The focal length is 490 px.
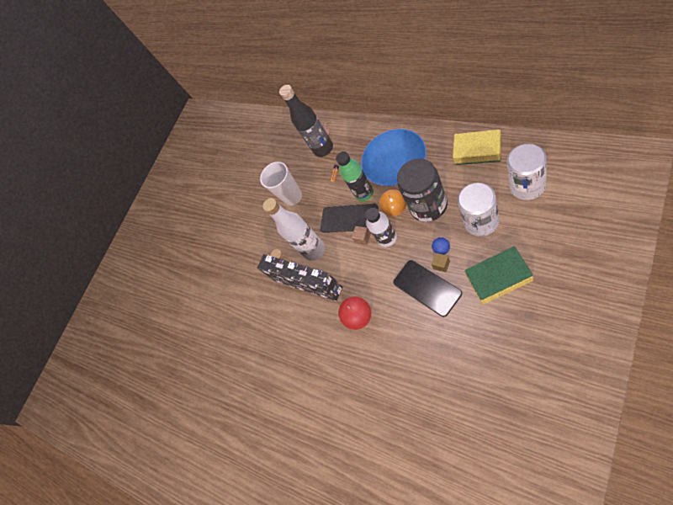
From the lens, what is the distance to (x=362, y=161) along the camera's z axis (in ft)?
3.986

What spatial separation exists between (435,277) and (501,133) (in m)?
0.386

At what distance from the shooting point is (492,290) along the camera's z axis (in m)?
0.971

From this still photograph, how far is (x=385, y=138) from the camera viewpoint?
123.2 centimetres

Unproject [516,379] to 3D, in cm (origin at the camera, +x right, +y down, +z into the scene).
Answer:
(34.1, 23.9, 92.2)

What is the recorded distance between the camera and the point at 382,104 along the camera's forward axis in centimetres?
213.2

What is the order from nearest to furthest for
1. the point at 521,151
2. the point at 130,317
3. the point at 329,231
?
the point at 521,151, the point at 329,231, the point at 130,317

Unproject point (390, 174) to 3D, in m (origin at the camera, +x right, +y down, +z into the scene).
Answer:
(0.134, -0.192, 1.205)

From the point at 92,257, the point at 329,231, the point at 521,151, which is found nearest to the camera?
the point at 521,151

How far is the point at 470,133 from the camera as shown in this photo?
1.136 metres

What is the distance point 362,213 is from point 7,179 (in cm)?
86.4

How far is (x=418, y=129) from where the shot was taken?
123.5cm

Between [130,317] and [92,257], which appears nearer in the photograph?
[130,317]

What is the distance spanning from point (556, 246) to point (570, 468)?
41.7 centimetres

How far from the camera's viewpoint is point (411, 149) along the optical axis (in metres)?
1.209

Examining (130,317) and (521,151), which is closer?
(521,151)

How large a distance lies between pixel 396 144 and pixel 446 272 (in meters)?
0.370

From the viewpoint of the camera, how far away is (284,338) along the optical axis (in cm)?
113.4

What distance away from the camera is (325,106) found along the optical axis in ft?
7.385

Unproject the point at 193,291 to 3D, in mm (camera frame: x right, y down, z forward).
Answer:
(-376, 103, 1286)

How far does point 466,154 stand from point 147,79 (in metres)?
0.979

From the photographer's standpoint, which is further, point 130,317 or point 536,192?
point 130,317

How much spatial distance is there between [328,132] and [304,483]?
2.848 ft
